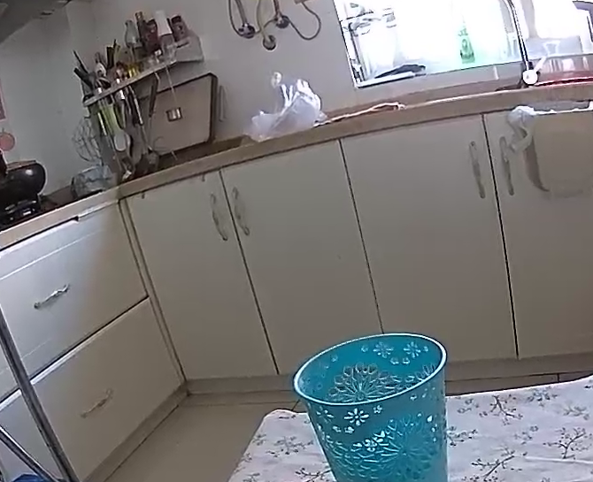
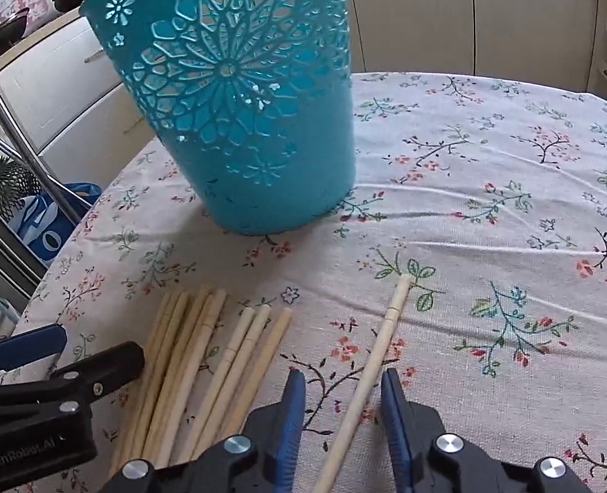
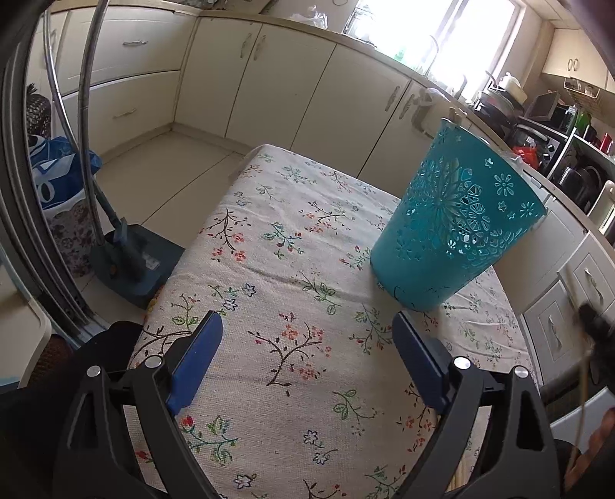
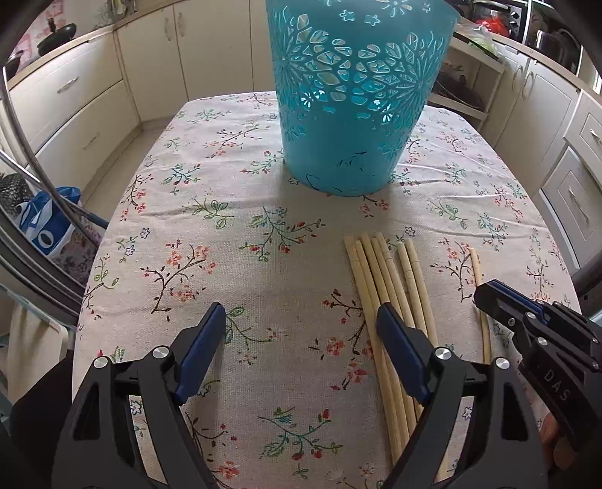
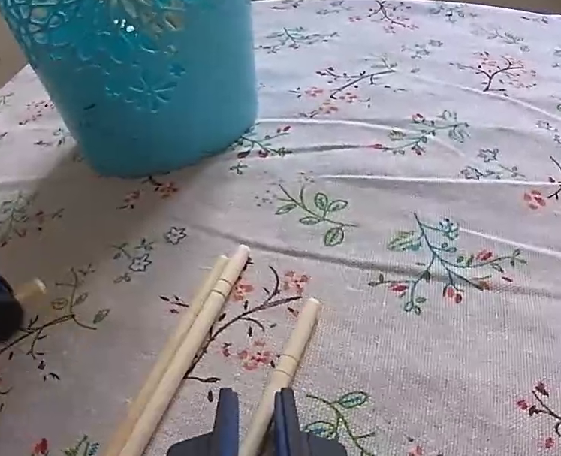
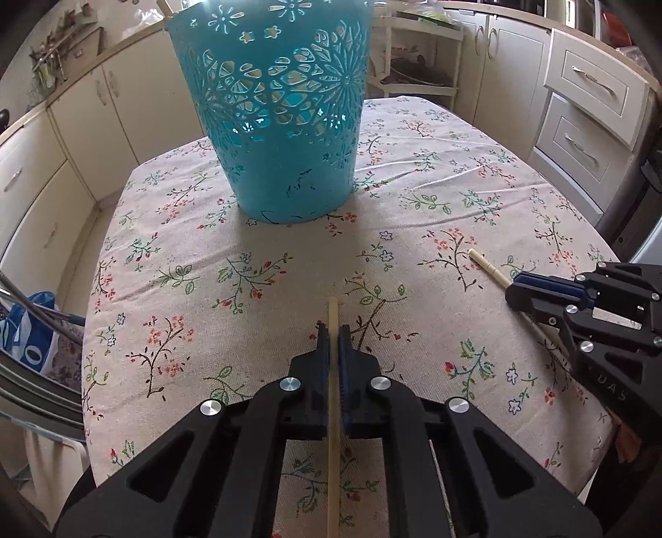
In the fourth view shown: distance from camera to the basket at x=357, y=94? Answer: 0.3 ft or so.
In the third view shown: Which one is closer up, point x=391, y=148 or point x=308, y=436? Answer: Point x=308, y=436, by the look of it.
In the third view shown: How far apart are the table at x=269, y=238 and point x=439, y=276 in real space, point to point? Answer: I get 0.5 ft.
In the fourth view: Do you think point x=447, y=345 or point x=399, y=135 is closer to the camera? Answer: Going with point x=447, y=345.
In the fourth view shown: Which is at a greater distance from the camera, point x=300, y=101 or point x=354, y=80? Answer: Probably point x=300, y=101.
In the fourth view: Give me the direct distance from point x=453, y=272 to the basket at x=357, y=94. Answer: Estimated: 0.5 ft.
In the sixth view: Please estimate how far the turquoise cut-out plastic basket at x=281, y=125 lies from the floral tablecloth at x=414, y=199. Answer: Around 0.4 ft, point to point.
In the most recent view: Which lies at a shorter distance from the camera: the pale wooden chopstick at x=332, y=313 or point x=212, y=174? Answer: The pale wooden chopstick at x=332, y=313 is closest.
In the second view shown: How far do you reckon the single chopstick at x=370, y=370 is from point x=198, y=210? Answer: 0.5 ft
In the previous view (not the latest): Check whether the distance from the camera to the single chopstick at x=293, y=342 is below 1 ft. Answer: yes
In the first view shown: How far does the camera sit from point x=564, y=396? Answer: Roughly 1.9 ft from the viewpoint.
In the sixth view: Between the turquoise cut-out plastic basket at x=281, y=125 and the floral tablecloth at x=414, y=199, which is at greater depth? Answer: It would be the floral tablecloth.
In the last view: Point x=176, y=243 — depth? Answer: 0.6 ft from the camera.
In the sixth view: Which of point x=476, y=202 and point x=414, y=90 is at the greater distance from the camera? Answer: point x=414, y=90
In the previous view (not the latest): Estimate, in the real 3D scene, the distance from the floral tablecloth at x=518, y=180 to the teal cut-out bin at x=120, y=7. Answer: My estimate is 0.6 ft.
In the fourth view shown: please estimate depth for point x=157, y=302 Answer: I'd estimate 0.4 ft.
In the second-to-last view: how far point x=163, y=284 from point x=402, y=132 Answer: It's about 0.4 ft.
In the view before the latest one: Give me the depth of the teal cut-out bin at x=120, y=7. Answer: 0.5 ft from the camera.
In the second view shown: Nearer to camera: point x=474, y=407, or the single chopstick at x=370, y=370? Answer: Point x=474, y=407.
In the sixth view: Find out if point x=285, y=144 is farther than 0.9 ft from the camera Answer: no
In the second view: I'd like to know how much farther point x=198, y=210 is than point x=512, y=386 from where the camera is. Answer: About 0.4 ft.
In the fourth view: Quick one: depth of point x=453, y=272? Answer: About 0.5 ft.
